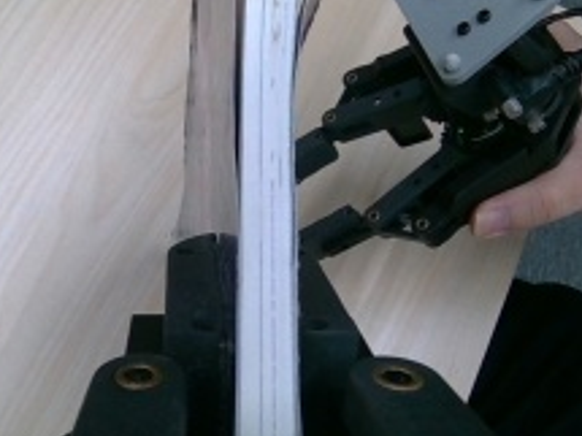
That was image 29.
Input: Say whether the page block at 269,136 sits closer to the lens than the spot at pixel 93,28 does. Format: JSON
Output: {"answer": true}
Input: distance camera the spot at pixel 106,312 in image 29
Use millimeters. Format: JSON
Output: {"answer_mm": 331}
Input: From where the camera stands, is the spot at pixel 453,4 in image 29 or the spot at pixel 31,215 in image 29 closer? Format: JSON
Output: {"answer": "spot at pixel 453,4 in image 29"}
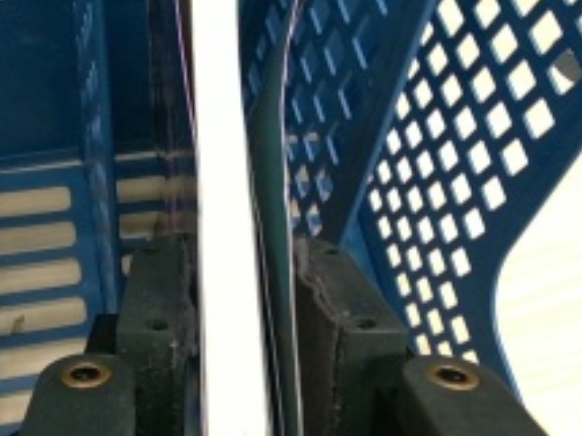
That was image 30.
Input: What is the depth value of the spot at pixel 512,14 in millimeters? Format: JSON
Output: {"answer_mm": 254}
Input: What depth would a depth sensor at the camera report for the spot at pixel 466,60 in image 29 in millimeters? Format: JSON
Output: {"answer_mm": 229}
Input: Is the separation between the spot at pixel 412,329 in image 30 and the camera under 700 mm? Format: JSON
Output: {"answer": true}
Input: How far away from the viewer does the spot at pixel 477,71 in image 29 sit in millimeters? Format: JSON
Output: {"answer_mm": 247}
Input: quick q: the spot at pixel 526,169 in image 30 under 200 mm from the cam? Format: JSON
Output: {"answer": false}
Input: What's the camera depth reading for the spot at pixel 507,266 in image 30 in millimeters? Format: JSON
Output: {"answer_mm": 408}
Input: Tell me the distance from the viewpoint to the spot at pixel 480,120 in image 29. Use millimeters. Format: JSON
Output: {"answer_mm": 265}
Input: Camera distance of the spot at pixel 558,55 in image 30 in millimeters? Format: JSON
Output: {"answer_mm": 236}
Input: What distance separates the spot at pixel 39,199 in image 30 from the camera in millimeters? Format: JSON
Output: {"answer_mm": 338}
